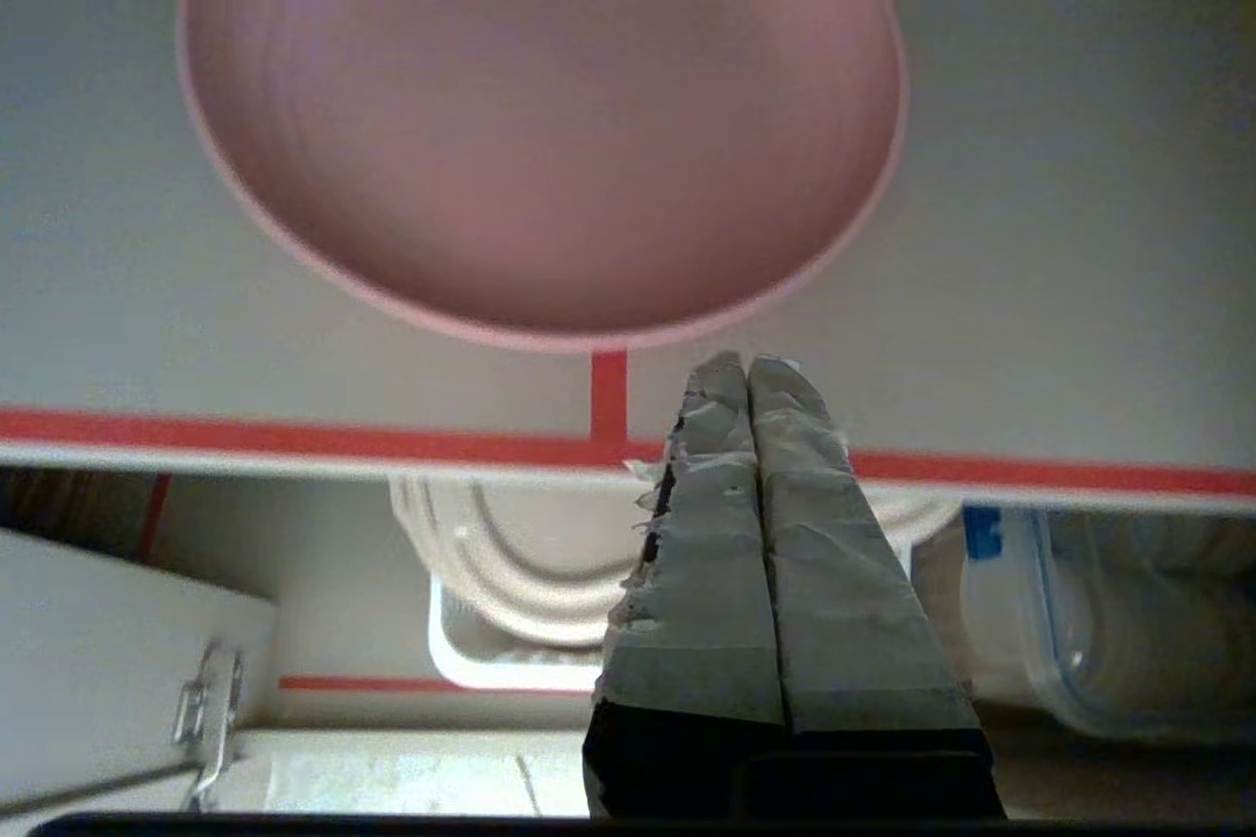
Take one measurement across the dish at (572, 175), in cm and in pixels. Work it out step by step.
Real size ≈ 16.6 cm
Opposite edges: (223, 175), (892, 175)
Apparent size = 892 - 223 = 669 px
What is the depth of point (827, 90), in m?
0.226
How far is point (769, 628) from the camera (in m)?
0.081
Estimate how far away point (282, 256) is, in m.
0.198
